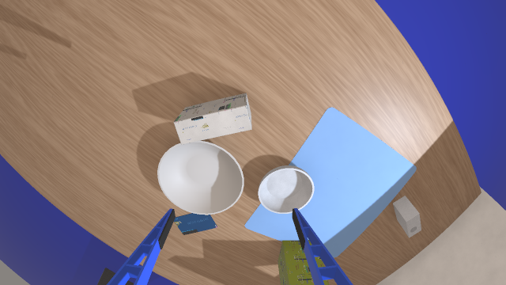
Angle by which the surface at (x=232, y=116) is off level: 0 degrees
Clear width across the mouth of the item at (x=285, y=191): 9.5 cm
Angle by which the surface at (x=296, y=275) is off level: 90 degrees
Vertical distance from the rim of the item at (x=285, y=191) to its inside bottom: 2.6 cm
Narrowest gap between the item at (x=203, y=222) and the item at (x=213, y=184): 4.0 cm
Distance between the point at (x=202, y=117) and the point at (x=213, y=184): 17.0 cm
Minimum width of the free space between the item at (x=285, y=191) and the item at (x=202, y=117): 9.9 cm
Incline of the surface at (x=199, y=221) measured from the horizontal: 0 degrees
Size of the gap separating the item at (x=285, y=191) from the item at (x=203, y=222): 11.8 cm
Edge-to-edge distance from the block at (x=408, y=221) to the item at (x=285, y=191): 22.3 cm
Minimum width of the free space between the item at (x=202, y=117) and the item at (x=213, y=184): 0.8 cm
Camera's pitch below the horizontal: 65 degrees
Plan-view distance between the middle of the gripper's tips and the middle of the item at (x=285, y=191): 15.7 cm
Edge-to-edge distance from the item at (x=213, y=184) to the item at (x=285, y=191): 3.0 cm
